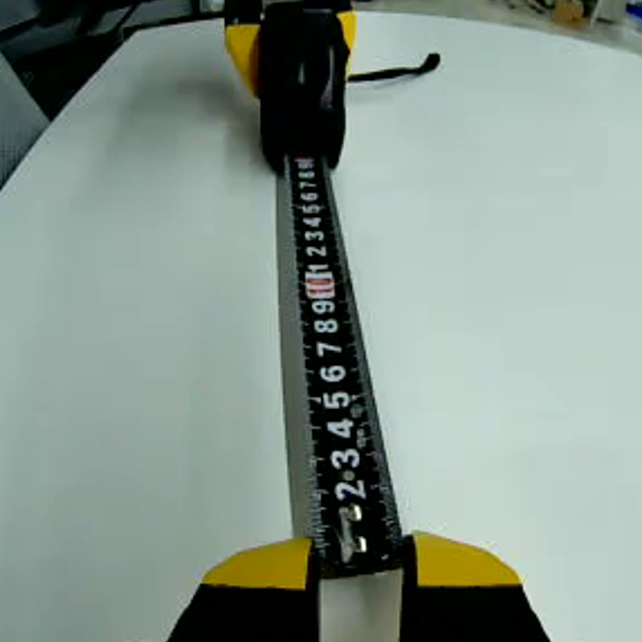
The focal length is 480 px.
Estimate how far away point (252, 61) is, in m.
0.253
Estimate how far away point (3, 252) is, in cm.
20.2
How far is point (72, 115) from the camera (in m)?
0.317
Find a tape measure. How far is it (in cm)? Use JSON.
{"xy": [335, 432], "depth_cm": 13.8}
